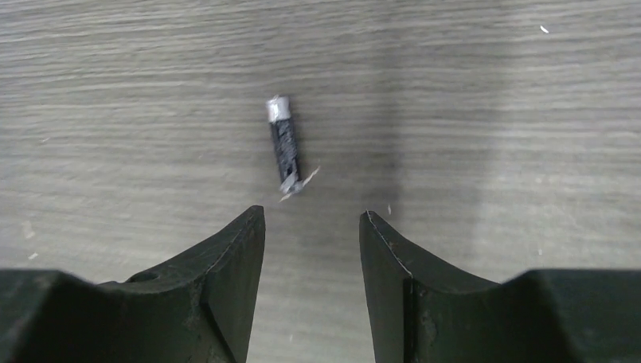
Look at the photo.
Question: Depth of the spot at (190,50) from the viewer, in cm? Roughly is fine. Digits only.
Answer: 16

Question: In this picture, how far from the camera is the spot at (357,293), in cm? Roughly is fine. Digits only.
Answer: 16

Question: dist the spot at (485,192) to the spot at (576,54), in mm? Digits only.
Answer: 58

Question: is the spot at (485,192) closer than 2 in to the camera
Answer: no

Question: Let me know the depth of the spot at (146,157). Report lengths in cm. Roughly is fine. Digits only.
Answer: 18

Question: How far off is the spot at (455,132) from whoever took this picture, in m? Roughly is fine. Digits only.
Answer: 0.14

